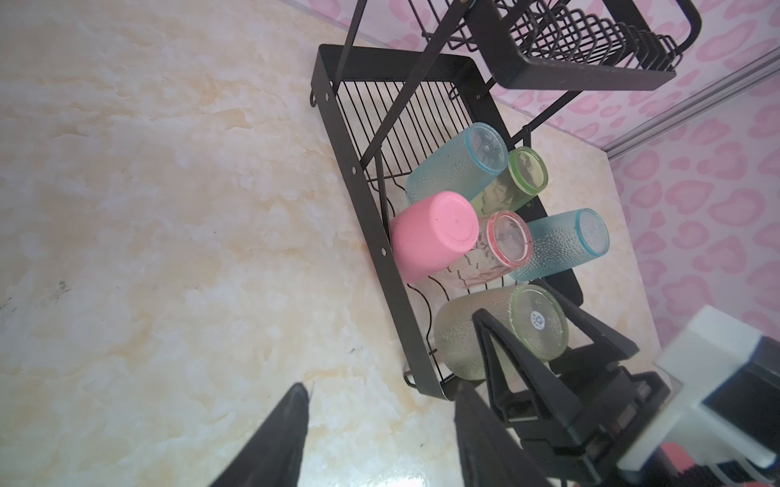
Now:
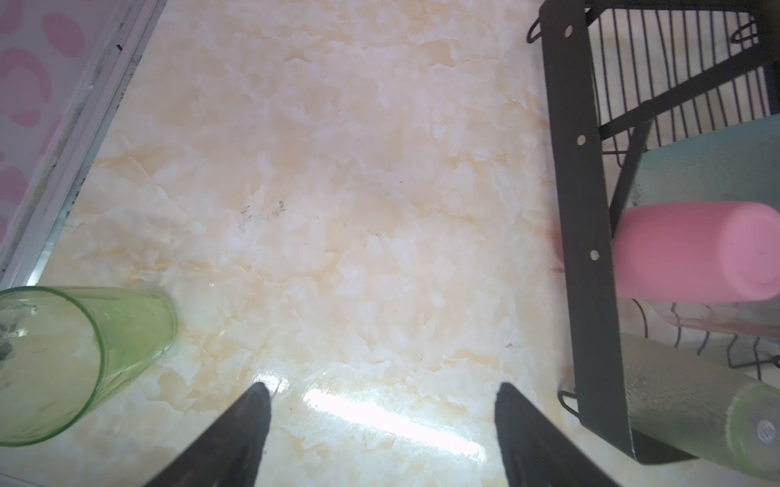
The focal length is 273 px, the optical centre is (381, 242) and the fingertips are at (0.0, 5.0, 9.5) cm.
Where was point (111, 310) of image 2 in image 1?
out of view
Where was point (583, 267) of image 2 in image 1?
[382, 264]
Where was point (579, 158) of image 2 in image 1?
[357, 184]
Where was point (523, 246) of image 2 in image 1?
[344, 261]
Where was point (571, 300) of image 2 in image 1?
[385, 293]
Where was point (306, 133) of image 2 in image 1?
[90, 205]
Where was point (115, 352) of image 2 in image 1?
out of view
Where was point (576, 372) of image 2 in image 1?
[404, 351]
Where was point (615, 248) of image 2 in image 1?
[392, 243]
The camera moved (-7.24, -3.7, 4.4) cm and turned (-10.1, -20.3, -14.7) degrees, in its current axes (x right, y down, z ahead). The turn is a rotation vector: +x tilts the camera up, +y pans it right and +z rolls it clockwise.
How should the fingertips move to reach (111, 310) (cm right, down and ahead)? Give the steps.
Match in image 1: out of view, so can't triangulate
Estimated depth ≈ 17.6 cm
Right of the camera ≈ -17.4 cm
Down from the camera ≈ 4.1 cm
From the fingertips = (right, down, depth) − fingertips = (-17.4, 4.1, 17.6) − (0.0, 5.0, 9.5) = (-17.4, -0.9, 8.1) cm
Between the fingers? no
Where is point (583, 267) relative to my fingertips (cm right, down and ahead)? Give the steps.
Match in image 1: (382, 264)
Lens distortion: small
Without the rotation = (382, 264) rotated by (10.1, 20.3, 14.7) degrees = (483, 228)
Shift in x = 483 − 583 = -100 px
Pixels from centre = 483 − 381 = 102 px
Depth = (focal length × move right − pixels from centre × move ahead) / shift = (273 × (-7.24) − 102 × 4.4) / (-100) = (-1976.52 − 448.8) / (-100) = -2425.32 / (-100) = 24.3 cm
Right of the camera ≈ 18.1 cm
Down from the camera ≈ 2.1 cm
From the fingertips = (right, down, depth) − fingertips = (18.1, 2.1, 24.3) − (0.0, 5.0, 9.5) = (18.1, -2.9, 14.8) cm
Between the fingers? no
